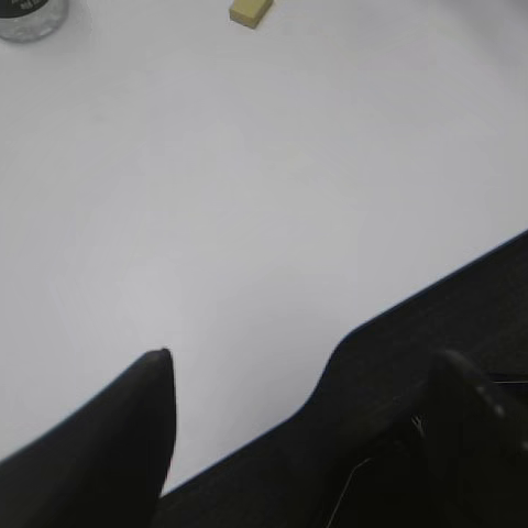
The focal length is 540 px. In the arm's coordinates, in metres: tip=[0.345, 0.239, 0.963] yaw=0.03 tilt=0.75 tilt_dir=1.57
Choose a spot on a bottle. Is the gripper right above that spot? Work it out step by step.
Bottle: pixel (17, 21)
Spot straight below the gripper: (279, 431)
Gap right in the picture: about -0.186 m
Gap up in the picture: about 0.266 m
Picture right, in the arm's axes = (cos(yaw), sin(yaw)) = (cos(0.03), sin(0.03)) = (1.000, 0.030)
Picture up, in the arm's axes = (-sin(yaw), cos(yaw)) = (-0.030, 1.000)
Move = gap right * picture right + gap up * picture up = -0.186 * (1.000, 0.030) + 0.266 * (-0.030, 1.000) = (-0.194, 0.260) m
Target = tip + move = (0.345, 0.239) + (-0.194, 0.260) = (0.151, 0.499) m
Length of the move = sqrt((-0.194)^2 + 0.260^2) = 0.324 m
Lined up (within 0.02 m)? 0.324 >= 0.02, so no
